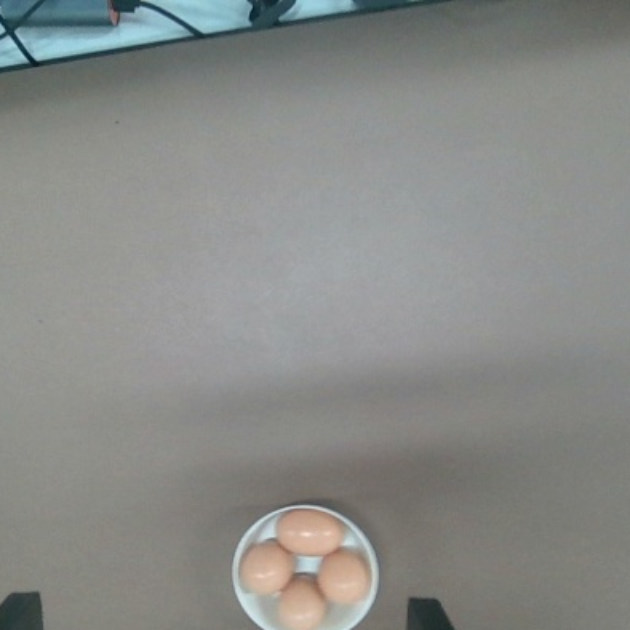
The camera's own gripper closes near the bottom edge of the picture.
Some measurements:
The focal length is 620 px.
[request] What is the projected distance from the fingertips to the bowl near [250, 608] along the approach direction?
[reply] Approximately 347 millimeters
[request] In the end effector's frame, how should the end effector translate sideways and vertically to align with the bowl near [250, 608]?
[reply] Left: 4 millimeters, then down: 171 millimeters
